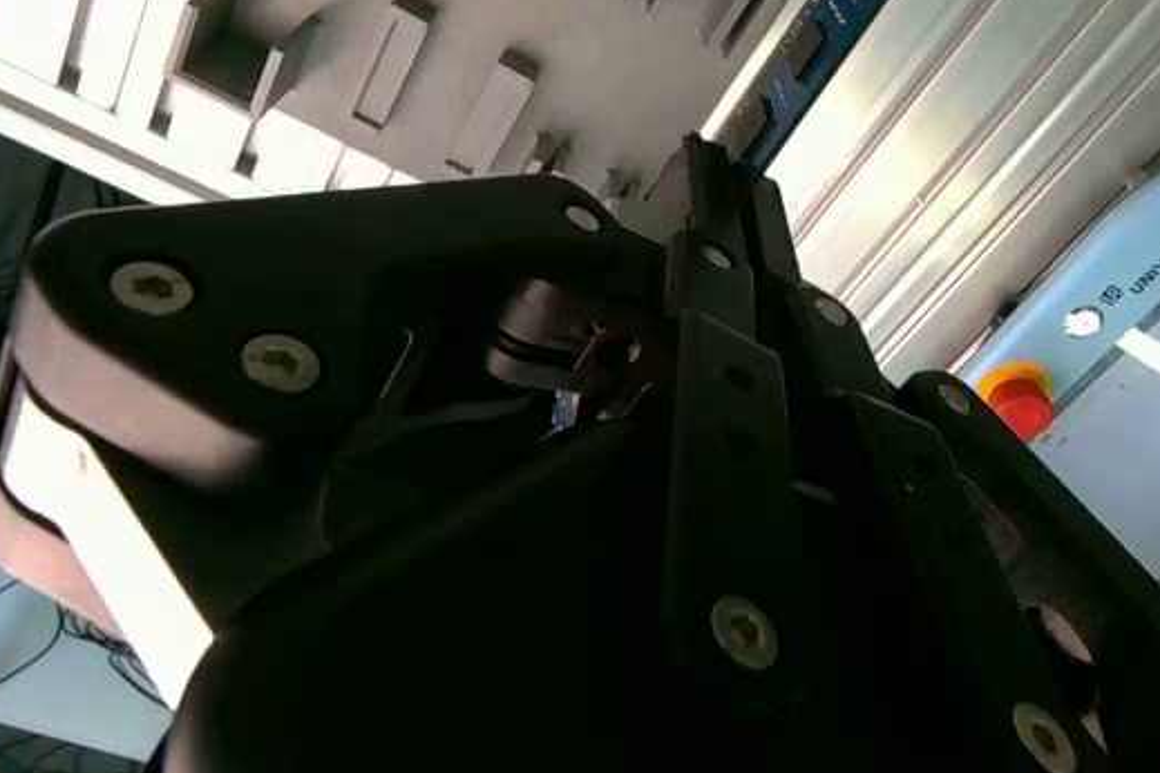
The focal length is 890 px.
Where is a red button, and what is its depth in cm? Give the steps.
Position in the image: (1020, 401)
Opposite edges: (1001, 382), (1047, 427)
Span in the image = sqrt((1047 - 1001)^2 + (427 - 382)^2) = 64 px
Real span: about 3.0 cm
Distance from the camera = focal length * real span / span in the image = 890 * 3.0 / 64 = 41.7 cm
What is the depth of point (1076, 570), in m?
0.10
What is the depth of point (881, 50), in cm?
37.3
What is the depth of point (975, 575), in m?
0.08
